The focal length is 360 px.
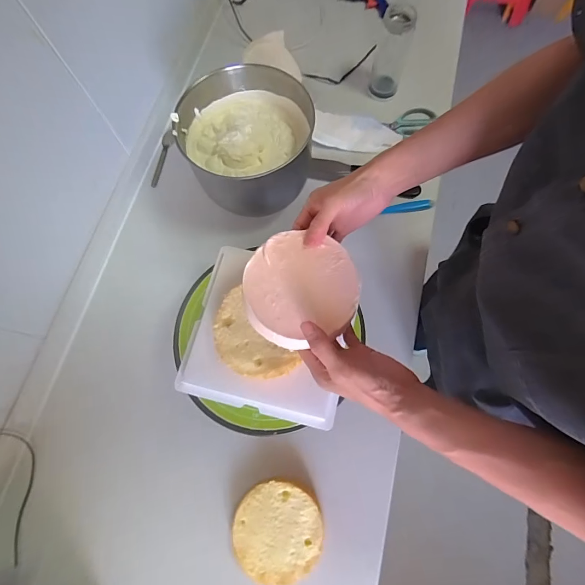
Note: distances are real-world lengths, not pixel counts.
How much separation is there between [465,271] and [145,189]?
0.65 meters

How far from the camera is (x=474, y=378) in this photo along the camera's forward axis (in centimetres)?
45.8

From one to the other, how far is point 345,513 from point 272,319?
0.61m

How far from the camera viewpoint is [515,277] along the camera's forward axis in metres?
0.32

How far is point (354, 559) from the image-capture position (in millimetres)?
721

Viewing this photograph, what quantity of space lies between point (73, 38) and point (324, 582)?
1474 millimetres

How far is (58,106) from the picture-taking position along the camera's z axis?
61.6 cm

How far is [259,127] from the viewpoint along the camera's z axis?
0.66 metres

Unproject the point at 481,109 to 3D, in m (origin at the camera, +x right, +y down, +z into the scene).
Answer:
(0.212, -0.205, 0.396)

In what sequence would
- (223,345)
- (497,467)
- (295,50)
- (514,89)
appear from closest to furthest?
(497,467), (514,89), (223,345), (295,50)

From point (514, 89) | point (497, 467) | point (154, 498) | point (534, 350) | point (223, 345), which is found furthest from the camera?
point (154, 498)

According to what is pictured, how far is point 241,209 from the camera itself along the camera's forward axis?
64.6 centimetres

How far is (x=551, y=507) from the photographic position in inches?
11.94

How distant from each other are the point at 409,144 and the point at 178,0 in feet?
3.02

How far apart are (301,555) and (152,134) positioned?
89.9 centimetres

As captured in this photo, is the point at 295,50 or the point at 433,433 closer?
the point at 433,433

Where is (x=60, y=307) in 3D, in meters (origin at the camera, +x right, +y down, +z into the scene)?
(-0.438, 0.027, 0.692)

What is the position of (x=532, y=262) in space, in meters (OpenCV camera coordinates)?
(0.206, -0.025, 0.304)

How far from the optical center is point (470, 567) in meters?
1.28

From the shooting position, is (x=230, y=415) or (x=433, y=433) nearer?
(x=433, y=433)

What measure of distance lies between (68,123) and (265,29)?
1.880 feet

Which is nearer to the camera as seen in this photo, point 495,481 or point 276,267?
point 495,481

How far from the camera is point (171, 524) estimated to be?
0.67 meters
